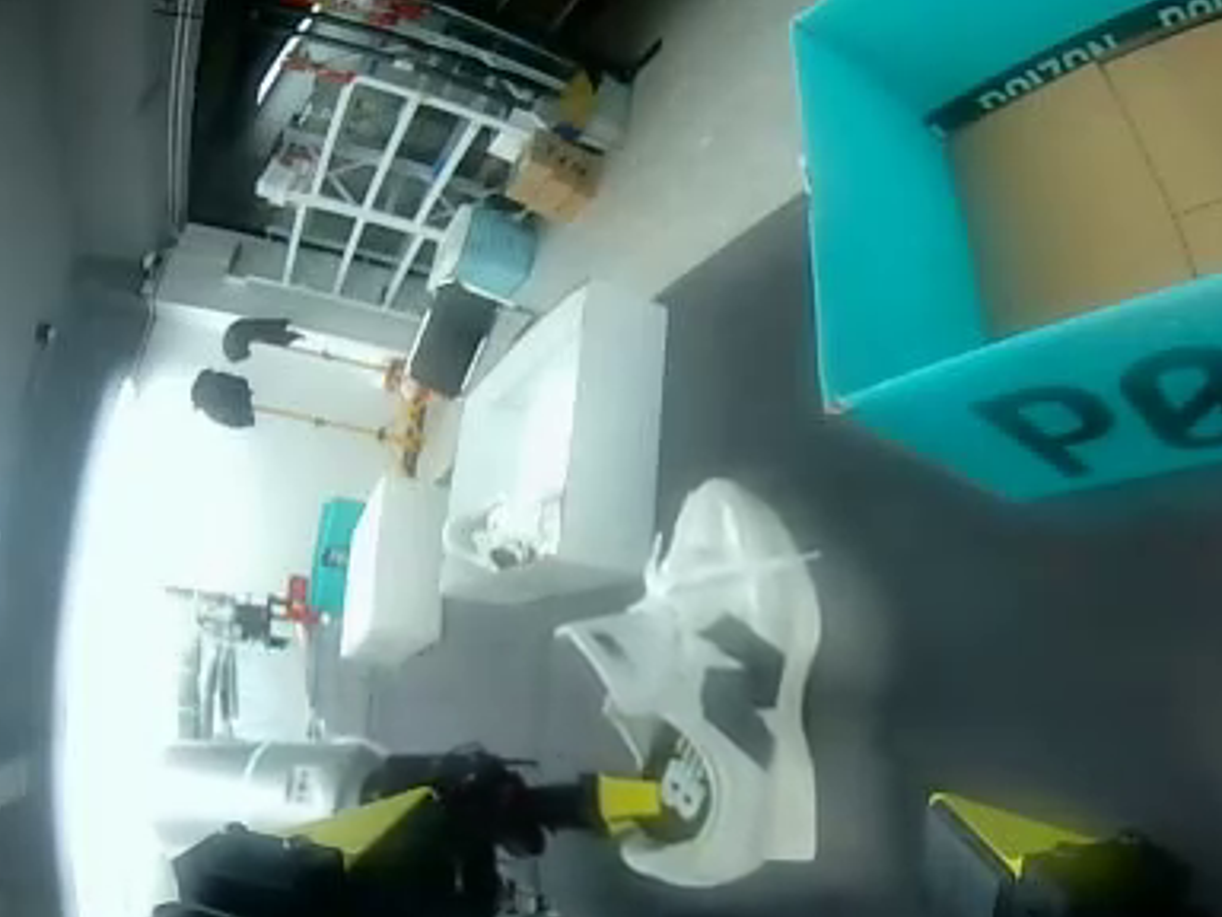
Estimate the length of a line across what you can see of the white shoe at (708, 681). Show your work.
Actual size ≈ 23.2 cm
Endpoints: (668, 539), (760, 864)
Size in the image = √((760 − 668)² + (864 − 539)²) = 338 px
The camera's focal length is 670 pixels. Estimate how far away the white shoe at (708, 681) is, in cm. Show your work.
Distance = focal length × actual size ÷ size in the image = 670 × 23.2 ÷ 338 = 46.0 cm
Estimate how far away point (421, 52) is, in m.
2.27
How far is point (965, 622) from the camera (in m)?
0.36
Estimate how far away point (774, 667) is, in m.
0.45
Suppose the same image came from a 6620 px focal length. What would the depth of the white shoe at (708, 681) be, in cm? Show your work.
Distance = focal length × actual size ÷ size in the image = 6620 × 23.2 ÷ 338 = 454.4 cm
